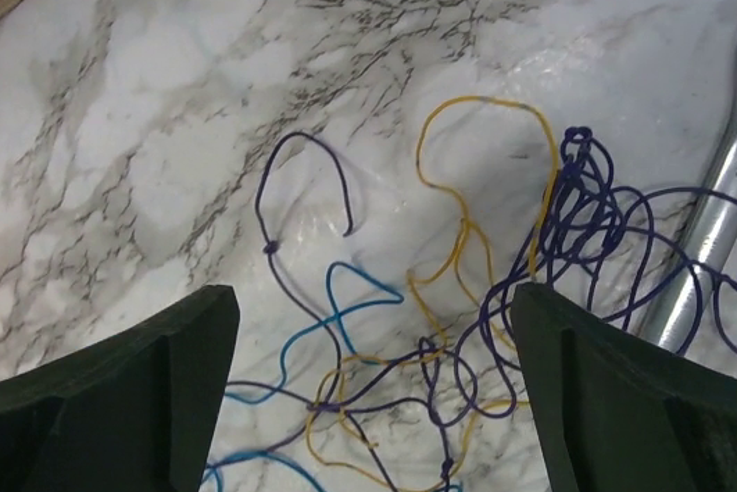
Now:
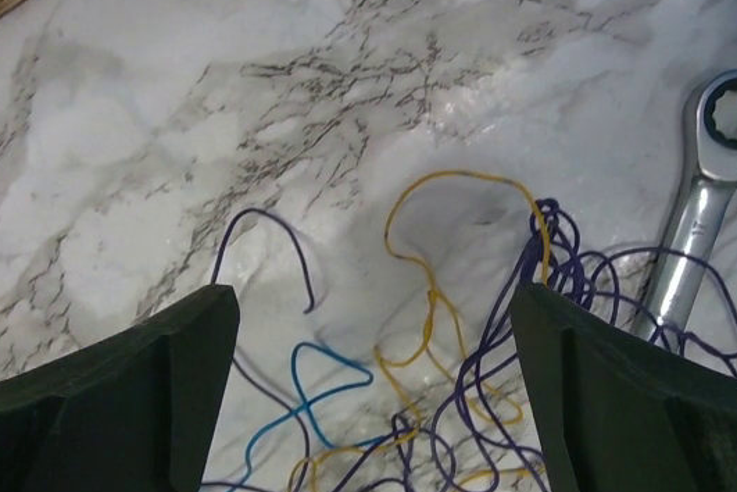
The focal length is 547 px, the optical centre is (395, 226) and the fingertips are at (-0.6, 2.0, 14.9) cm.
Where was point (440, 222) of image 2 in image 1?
[477, 154]
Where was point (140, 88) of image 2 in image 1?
[205, 17]
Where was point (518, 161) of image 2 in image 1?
[559, 96]
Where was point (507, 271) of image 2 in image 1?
[541, 206]
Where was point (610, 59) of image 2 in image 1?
out of view
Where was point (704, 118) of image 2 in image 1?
out of view
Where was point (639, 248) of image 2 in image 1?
[678, 187]
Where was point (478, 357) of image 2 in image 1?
[505, 286]
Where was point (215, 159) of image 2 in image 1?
[269, 86]
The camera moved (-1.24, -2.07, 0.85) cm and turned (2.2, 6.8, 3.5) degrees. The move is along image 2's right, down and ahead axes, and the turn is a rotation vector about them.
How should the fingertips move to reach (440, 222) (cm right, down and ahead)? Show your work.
Same point in image 1: (477, 154)
Lens distortion: small
Without the rotation = (477, 154) rotated by (-2.2, -6.8, -3.5) degrees = (407, 173)
Parallax in y = 173 - 222 = -49 px
Pixels from centre = 173 - 226 = -53 px
Depth = (focal length * move down - pixels from centre * move ahead) / parallax = (547 * (-2.07) - (-53) * 0.85) / (-49) = (-1132.29 - (-45.05)) / (-49) = -1087.24 / (-49) = 22.2 cm
Right of the camera = (x - centre x) * depth / focal length = (440 - 395) * 22.2 / 547 = 1.8 cm
Down from the camera = (y - centre y) * depth / focal length = (222 - 226) * 22.2 / 547 = -0.2 cm
From the fingertips = (right, down, depth) - fingertips = (1.8, -0.2, 22.2) - (-0.6, 2.0, 14.9) = (2.4, -2.2, 7.3) cm
Between the fingers? no
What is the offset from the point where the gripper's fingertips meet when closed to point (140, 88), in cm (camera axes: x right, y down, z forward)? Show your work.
Same point in image 1: (205, 17)
Lens distortion: small
Without the rotation = (205, 17) rotated by (-2.2, -6.8, -3.5) degrees = (119, 45)
Parallax in y = 45 - 88 = -43 px
Pixels from centre = 45 - 226 = -181 px
Depth = (focal length * move down - pixels from centre * move ahead) / parallax = (547 * (-2.07) - (-181) * 0.85) / (-43) = (-1132.29 - (-153.85)) / (-43) = -978.44 / (-43) = 22.8 cm
Right of the camera = (x - centre x) * depth / focal length = (140 - 395) * 22.8 / 547 = -10.6 cm
Down from the camera = (y - centre y) * depth / focal length = (88 - 226) * 22.8 / 547 = -5.8 cm
From the fingertips = (right, down, depth) - fingertips = (-10.6, -5.8, 22.8) - (-0.6, 2.0, 14.9) = (-10.0, -7.8, 7.9) cm
Between the fingers? no
